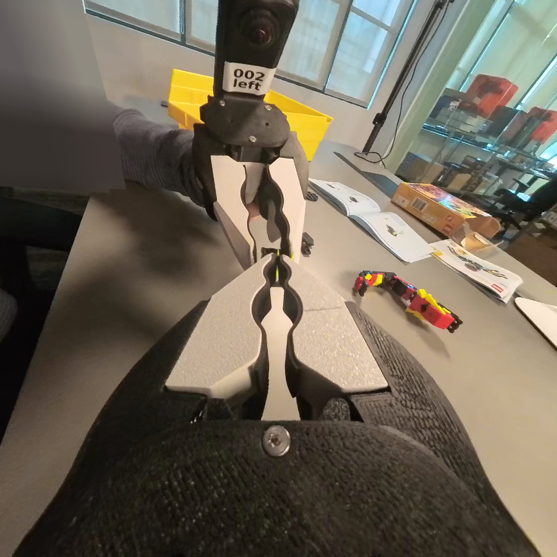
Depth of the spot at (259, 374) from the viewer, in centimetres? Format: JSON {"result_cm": 7.2}
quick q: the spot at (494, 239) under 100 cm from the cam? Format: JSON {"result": false}
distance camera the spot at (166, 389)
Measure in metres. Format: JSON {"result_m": 0.065}
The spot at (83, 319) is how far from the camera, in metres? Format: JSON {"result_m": 0.170}
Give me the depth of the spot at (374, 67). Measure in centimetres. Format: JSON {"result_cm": 279.5}
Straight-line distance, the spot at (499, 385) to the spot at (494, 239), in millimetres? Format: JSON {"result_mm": 3737}
